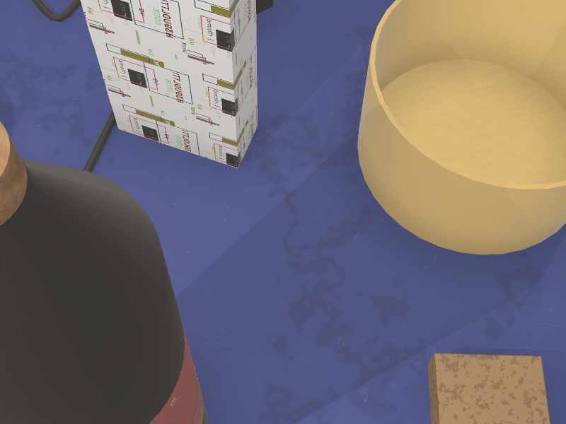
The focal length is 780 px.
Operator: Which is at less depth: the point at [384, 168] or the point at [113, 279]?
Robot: the point at [113, 279]
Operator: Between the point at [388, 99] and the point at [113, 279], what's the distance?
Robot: about 14.8 inches
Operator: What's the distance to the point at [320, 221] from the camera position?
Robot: about 21.0 inches
